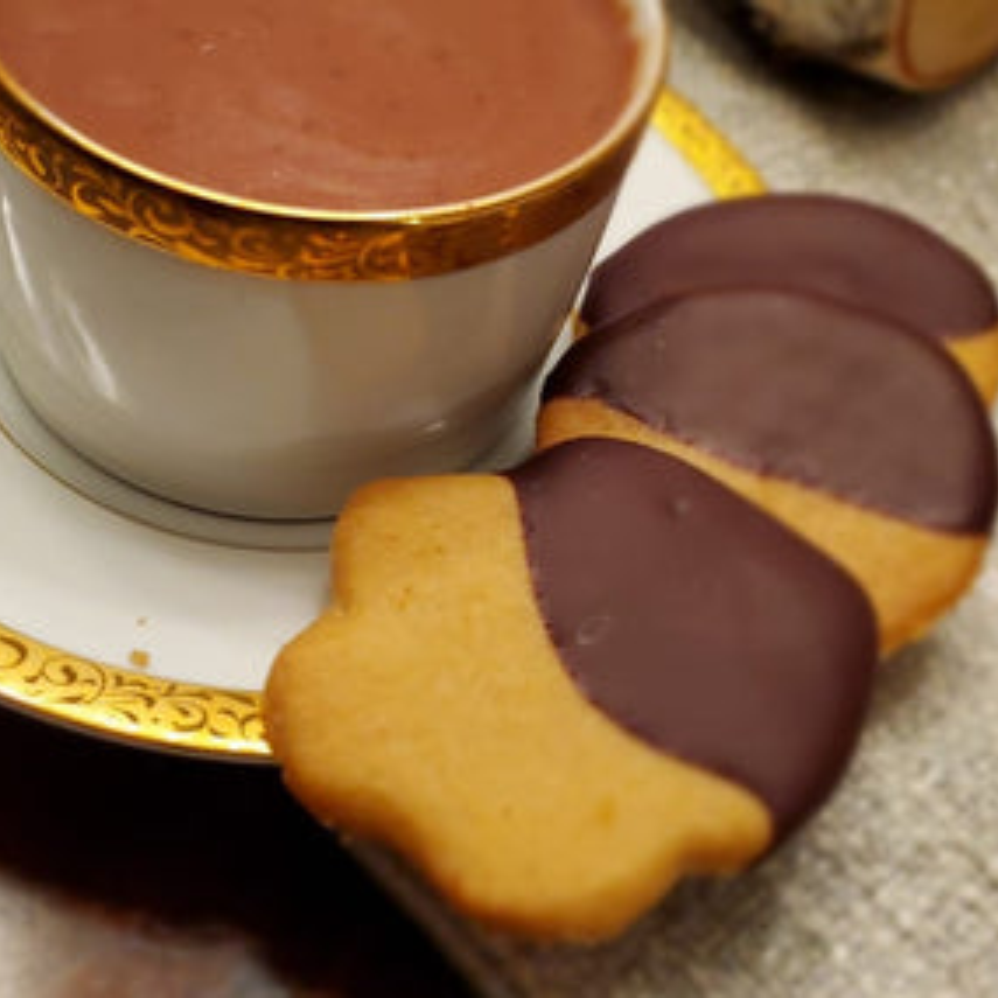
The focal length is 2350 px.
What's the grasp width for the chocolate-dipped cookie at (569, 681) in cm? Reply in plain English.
The estimated width of the chocolate-dipped cookie at (569, 681) is 6.2 cm.

